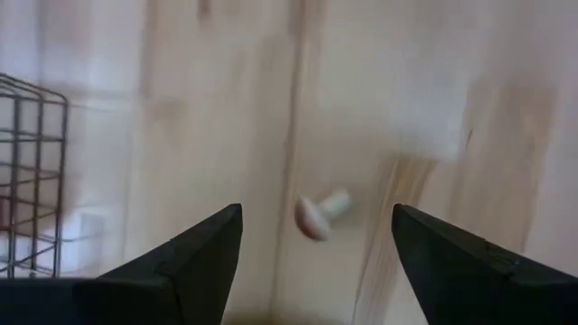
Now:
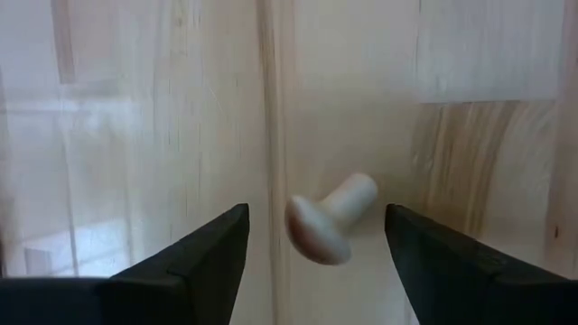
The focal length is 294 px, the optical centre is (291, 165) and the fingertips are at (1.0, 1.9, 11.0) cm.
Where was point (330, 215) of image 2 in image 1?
[323, 213]
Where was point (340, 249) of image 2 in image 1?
[327, 233]
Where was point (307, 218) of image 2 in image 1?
[310, 214]
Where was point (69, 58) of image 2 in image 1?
[148, 77]
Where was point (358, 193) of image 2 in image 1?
[341, 202]
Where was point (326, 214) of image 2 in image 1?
[321, 212]
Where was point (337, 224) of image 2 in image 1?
[326, 219]
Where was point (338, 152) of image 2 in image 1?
[331, 173]
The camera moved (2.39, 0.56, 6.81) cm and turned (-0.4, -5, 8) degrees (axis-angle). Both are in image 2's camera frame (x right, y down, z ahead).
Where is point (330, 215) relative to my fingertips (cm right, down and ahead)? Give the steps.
Same point in image 1: (323, 213)
Lens distortion: small
Corrected for the turn = (323, 213) rotated by (0.4, 5, -8) degrees = (356, 205)
Parallax in x = 356 - 330 = 26 px
Pixels from centre = 356 - 291 = 65 px
Depth = (focal length * move right - pixels from centre * move ahead) / parallax = (294 * 2.39 - 65 * 6.81) / 26 = (702.66 - 442.65) / 26 = 260.01 / 26 = 10.0 cm
Right of the camera = (x - centre x) * depth / focal length = (330 - 291) * 10.0 / 294 = 1.3 cm
Down from the camera = (y - centre y) * depth / focal length = (215 - 165) * 10.0 / 294 = 1.7 cm
Offset = (right, down, depth) - fingertips = (1.3, 1.7, 10.0) - (1.0, 1.9, 11.0) = (0.3, -0.2, -1.0) cm
Between the fingers? yes
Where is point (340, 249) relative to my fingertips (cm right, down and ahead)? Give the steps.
Same point in image 1: (327, 233)
Lens distortion: small
Corrected for the turn = (327, 233) rotated by (0.4, 5, -8) degrees = (362, 224)
Parallax in y = 224 - 249 = -25 px
Pixels from centre = 224 - 165 = 59 px
Depth = (focal length * move down - pixels from centre * move ahead) / parallax = (294 * 0.56 - 59 * 6.81) / (-25) = (164.64 - 401.79) / (-25) = -237.15 / (-25) = 9.5 cm
Right of the camera = (x - centre x) * depth / focal length = (340 - 291) * 9.5 / 294 = 1.6 cm
Down from the camera = (y - centre y) * depth / focal length = (249 - 165) * 9.5 / 294 = 2.7 cm
Offset = (right, down, depth) - fingertips = (1.6, 2.7, 9.5) - (1.0, 1.9, 11.0) = (0.6, 0.8, -1.5) cm
Between the fingers? yes
